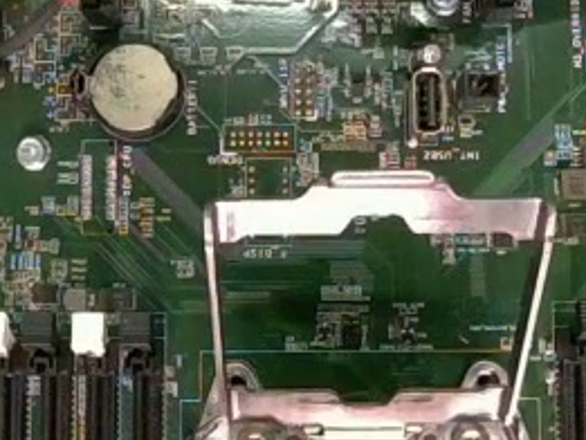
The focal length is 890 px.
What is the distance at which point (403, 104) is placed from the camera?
20.4 cm

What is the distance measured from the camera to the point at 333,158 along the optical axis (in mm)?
203

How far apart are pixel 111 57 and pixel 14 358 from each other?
0.069m

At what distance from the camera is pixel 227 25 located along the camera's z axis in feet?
0.674

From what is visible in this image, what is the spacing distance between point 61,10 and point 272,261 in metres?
0.077

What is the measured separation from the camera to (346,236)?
0.200 metres

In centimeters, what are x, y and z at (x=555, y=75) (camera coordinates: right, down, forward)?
(6.1, -3.4, 20.4)

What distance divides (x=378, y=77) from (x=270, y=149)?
0.030 meters

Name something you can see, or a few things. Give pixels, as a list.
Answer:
- cpu cover (376, 216)

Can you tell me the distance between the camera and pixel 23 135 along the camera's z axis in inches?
8.05

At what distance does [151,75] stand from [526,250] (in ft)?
0.306

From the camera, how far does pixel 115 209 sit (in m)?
0.203

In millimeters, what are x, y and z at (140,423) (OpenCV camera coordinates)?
(-34, 45, 196)

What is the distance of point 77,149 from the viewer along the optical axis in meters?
0.204

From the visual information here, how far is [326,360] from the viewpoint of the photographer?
0.200m
